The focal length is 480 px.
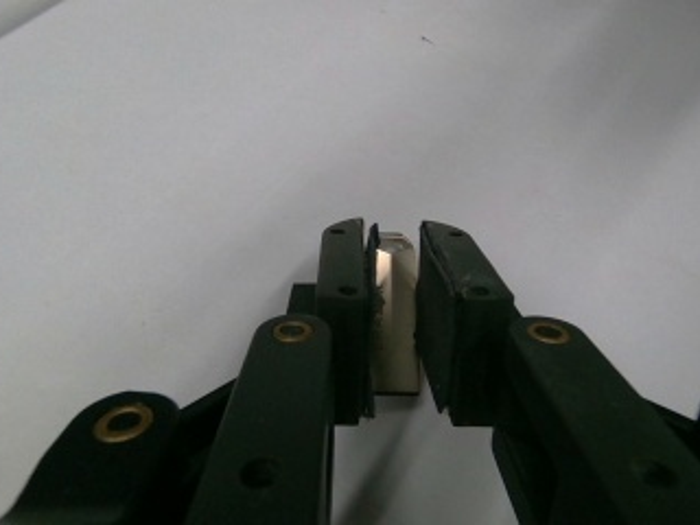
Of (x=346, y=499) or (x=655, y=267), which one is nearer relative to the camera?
(x=346, y=499)

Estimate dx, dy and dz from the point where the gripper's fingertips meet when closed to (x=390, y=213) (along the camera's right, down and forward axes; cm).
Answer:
(-0.2, -1.5, 1.3)

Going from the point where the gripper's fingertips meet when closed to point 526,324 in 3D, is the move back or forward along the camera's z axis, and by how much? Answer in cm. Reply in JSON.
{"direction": "back", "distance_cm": 3.7}

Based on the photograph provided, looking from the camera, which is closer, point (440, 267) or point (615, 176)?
point (440, 267)

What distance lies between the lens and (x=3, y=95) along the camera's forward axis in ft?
0.454

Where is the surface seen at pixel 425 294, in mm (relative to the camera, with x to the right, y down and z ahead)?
(14, 6, 91)

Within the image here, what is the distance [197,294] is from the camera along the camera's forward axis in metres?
0.113

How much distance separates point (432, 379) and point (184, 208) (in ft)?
0.252

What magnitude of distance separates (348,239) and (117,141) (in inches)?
3.11

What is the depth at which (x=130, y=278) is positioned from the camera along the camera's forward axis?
0.115 m

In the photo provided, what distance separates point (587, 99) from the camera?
0.480 ft

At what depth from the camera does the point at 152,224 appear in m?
0.121

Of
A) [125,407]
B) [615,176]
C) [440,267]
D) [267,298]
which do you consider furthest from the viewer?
[615,176]

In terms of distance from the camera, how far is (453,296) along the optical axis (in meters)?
0.077

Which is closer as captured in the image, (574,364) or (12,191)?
(574,364)

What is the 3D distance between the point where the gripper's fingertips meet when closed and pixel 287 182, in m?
0.041

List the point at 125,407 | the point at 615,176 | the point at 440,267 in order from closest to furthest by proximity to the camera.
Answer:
the point at 125,407
the point at 440,267
the point at 615,176

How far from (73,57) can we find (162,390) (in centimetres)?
10.9

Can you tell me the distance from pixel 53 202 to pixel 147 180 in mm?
24

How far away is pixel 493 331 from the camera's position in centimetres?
7.7

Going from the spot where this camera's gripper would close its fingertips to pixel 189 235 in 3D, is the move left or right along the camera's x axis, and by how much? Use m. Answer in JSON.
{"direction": "left", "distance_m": 0.053}

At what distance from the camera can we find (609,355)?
110 millimetres

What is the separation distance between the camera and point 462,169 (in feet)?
0.434

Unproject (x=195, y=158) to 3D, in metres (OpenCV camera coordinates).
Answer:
(-0.042, -0.028, 0.131)

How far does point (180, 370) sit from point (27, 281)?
0.146 feet

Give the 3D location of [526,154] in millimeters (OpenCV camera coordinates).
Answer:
(51, -31, 136)
